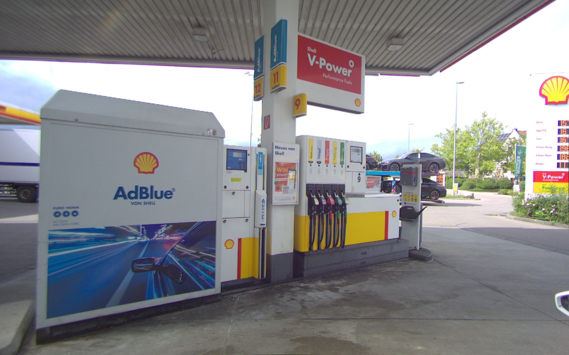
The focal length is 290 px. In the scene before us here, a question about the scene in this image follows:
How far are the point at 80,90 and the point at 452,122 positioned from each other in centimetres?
8051

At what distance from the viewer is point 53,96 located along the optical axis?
272cm

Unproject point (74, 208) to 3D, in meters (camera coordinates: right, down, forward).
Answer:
(-2.04, 0.27, 2.81)

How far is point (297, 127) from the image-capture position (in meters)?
4.28

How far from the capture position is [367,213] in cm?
523

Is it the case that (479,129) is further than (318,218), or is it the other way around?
(479,129)

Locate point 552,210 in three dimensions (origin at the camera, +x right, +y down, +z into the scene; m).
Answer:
(11.08, 1.23, 12.18)

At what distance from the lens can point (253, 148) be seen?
3.99 metres

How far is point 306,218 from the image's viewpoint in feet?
14.6

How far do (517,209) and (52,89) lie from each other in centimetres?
1866

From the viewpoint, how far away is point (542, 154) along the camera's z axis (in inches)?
582

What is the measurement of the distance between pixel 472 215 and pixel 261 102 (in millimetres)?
13657

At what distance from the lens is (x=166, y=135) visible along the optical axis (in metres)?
3.28

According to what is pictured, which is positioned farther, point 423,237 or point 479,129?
point 479,129

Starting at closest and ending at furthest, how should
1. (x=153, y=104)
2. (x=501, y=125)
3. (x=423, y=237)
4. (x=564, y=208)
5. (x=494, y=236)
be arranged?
(x=153, y=104)
(x=423, y=237)
(x=494, y=236)
(x=564, y=208)
(x=501, y=125)

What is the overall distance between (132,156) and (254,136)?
4.95 ft

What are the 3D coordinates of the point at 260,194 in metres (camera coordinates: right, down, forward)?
(-0.36, 0.19, 3.95)

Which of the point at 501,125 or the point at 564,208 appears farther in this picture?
the point at 501,125

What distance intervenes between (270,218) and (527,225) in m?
11.7

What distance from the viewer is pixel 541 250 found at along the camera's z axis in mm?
6917

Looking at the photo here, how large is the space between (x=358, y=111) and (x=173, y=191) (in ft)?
11.4

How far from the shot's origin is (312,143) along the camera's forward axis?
14.7ft

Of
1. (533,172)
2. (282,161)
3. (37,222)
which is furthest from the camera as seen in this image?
(533,172)
